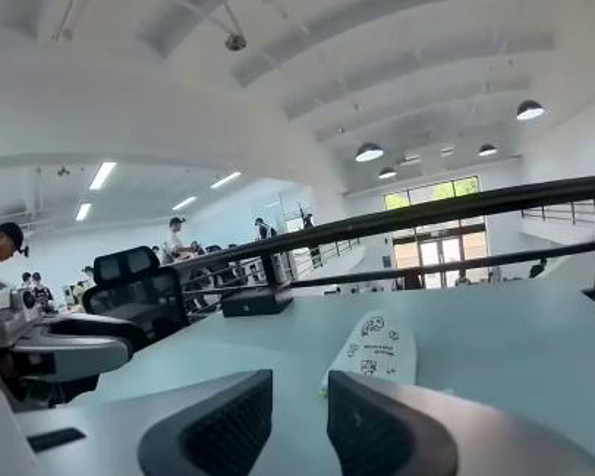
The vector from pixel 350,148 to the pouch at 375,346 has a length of 6.93 meters.
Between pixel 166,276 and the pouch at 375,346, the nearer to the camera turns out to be the pouch at 375,346.
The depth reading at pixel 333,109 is 4.82 meters.
